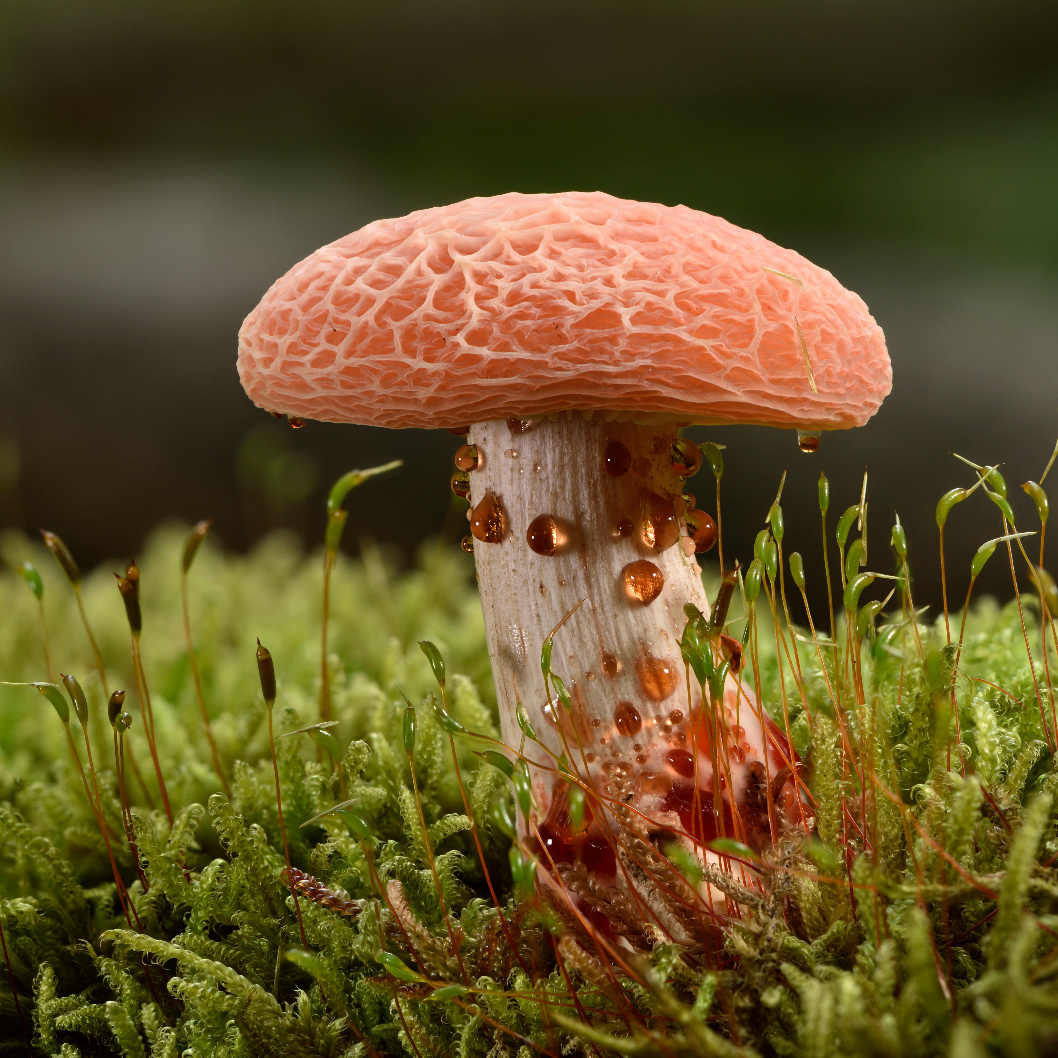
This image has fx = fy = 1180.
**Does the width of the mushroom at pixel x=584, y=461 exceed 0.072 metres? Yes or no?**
No.

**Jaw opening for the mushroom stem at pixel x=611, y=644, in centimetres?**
Around 1.4 centimetres.

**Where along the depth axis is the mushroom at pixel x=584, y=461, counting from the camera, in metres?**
Around 0.074 metres.

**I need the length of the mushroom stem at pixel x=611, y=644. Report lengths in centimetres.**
Around 2.9 centimetres.

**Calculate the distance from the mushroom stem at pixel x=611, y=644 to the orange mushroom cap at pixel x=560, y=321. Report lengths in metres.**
Around 0.022 metres.

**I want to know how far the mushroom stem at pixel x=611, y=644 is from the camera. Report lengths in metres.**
Around 0.074 metres.

